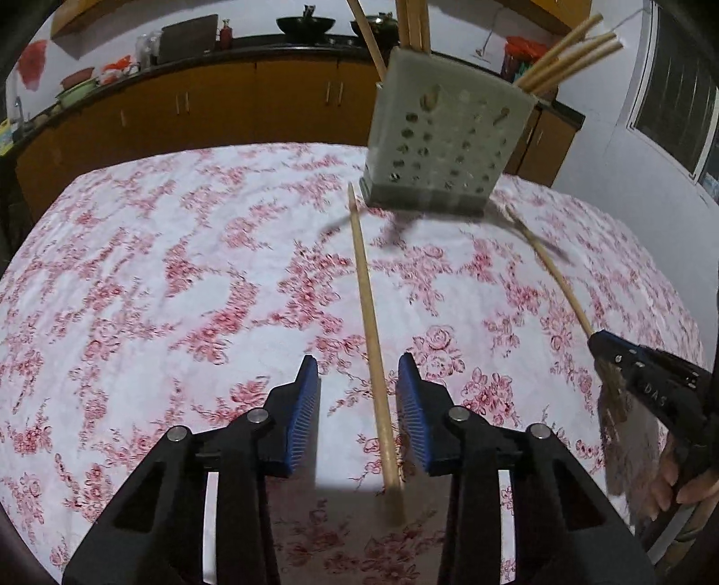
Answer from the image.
<question>Give the depth of pixel (583, 172) relative to the camera. Measure in inches. Roughly is fine.</question>
<answer>48</answer>
<question>Guess how far pixel (532, 302) is from the lens. Measure in inches. Roughly is fine.</question>
<answer>8</answer>
<question>Please report the distance between the lens and pixel (399, 54). Measure in inches. Roughly is fine.</question>
<answer>5</answer>
<question>Need the camera-distance difference: pixel (153, 139) minus pixel (233, 408). Measure in inches. Roughly is fine.</question>
<answer>35</answer>
